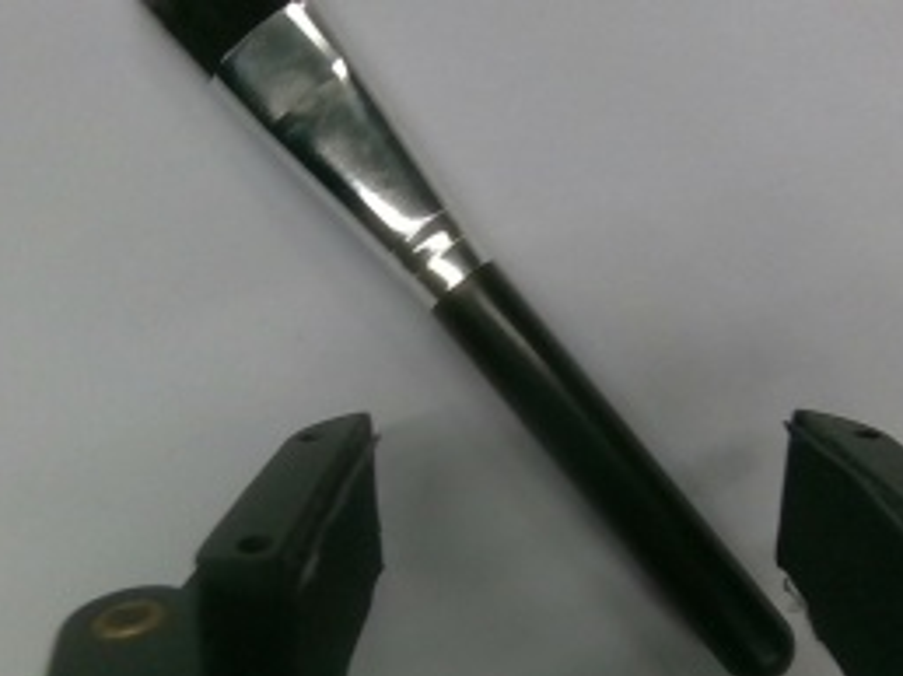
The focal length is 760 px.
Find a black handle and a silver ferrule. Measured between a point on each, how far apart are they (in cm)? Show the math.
Black handle: at (712, 590), depth ≈ 11.1 cm
Silver ferrule: at (288, 78), depth ≈ 10.9 cm
Offset in the image plane ≈ 9.6 cm
Depth offset = 11.1 − 10.9 = 0.2 cm
Straight-line distance = √(offset in the image plane² + depth offset²) = √(9.6² + 0.2²) = 9.6 cm
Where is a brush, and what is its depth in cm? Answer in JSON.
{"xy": [257, 43], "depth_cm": 10.8}
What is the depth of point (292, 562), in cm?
6.6
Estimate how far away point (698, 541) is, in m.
0.111
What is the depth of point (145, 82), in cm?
11.3
